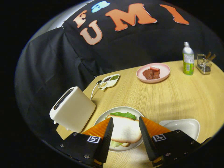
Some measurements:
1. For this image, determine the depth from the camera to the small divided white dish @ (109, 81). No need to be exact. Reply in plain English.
The small divided white dish @ (109, 81) appears at a camera distance of 556 millimeters.
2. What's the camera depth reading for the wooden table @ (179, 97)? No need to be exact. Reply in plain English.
From the lens, the wooden table @ (179, 97) is about 193 millimeters away.
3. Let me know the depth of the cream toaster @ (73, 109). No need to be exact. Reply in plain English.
The distance from the camera to the cream toaster @ (73, 109) comes out to 278 millimeters.
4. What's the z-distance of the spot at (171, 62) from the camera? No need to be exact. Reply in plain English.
The range from the camera to the spot at (171, 62) is 419 millimeters.
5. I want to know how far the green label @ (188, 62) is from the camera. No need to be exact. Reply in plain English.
The distance between the lens and the green label @ (188, 62) is 196 millimeters.
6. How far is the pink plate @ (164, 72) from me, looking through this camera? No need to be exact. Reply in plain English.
The pink plate @ (164, 72) sits 354 millimeters from the camera.
